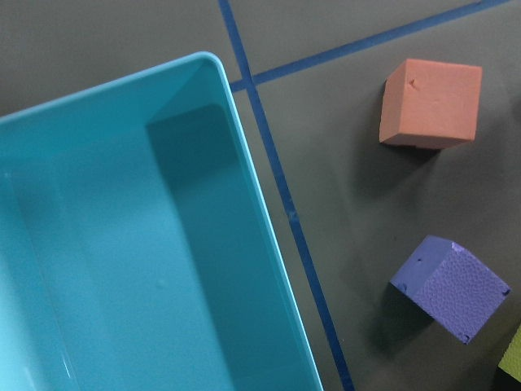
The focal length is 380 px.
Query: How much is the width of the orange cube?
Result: 8.0 cm
